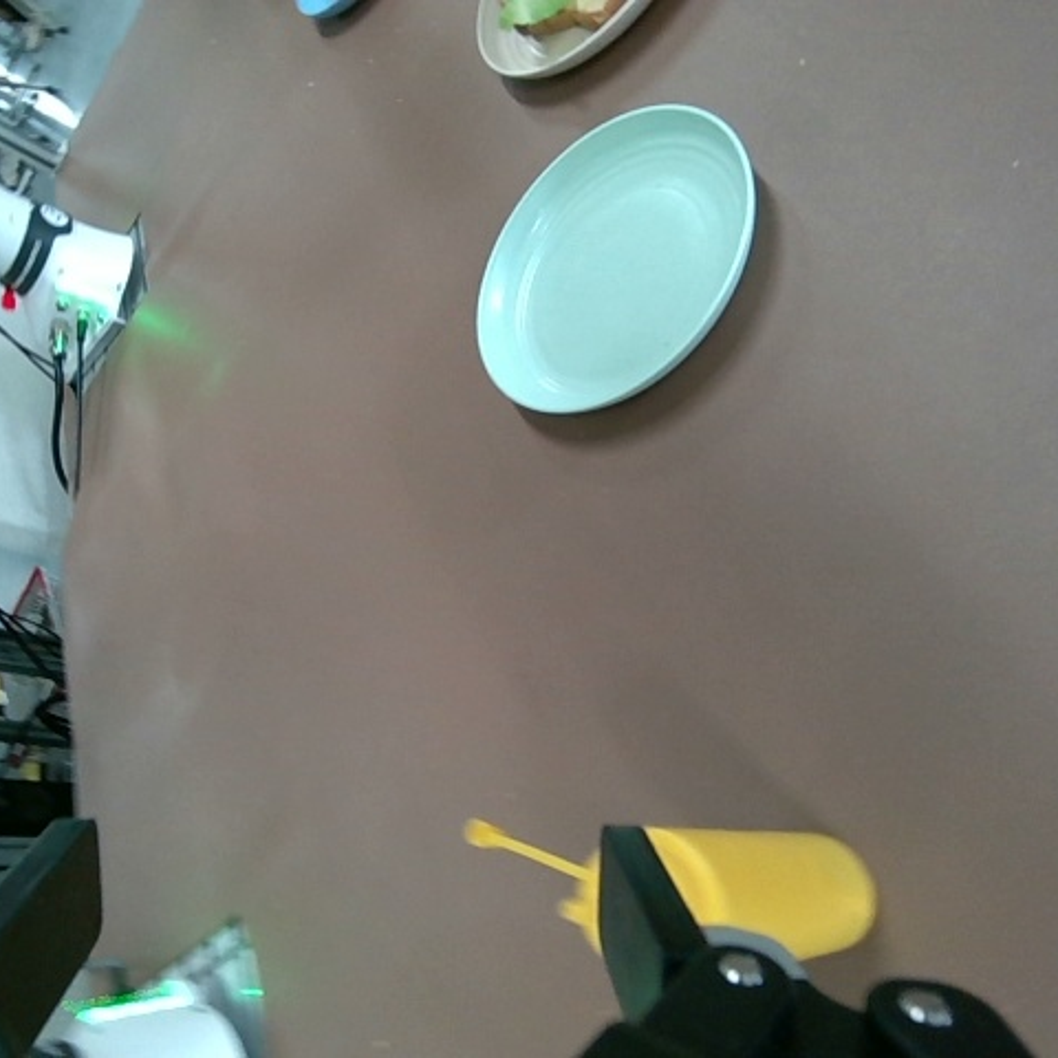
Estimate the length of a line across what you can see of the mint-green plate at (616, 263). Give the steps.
Real size ≈ 19.6 cm
Edges: (495, 383), (739, 140)
Apparent size = sqrt((739 - 495)^2 + (383 - 140)^2) = 344 px
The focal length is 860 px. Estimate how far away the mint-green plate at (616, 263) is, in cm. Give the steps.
Depth = focal length * real size / apparent size = 860 * 19.6 / 344 = 49.0 cm
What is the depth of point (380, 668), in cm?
60.7
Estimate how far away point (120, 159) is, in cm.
140.1
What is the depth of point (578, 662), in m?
0.486
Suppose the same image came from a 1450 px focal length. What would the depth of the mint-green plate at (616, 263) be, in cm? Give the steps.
Depth = focal length * real size / apparent size = 1450 * 19.6 / 344 = 82.6 cm
